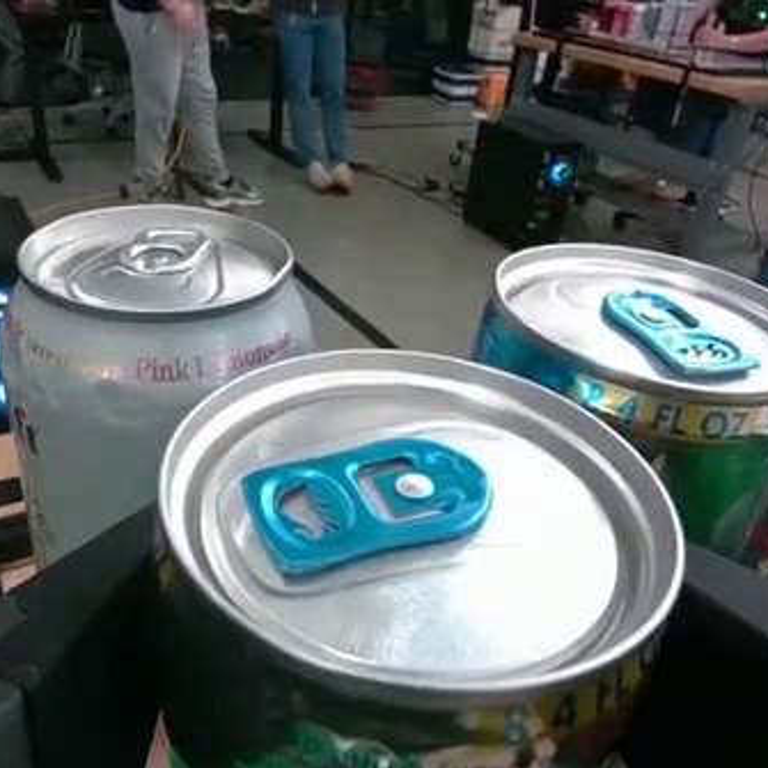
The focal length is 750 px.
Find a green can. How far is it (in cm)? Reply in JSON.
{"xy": [654, 335], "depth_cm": 11.1}
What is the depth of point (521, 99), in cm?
336.8
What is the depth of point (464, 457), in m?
0.078
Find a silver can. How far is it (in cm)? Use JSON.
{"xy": [154, 299], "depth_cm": 13.5}
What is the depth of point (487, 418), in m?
0.087
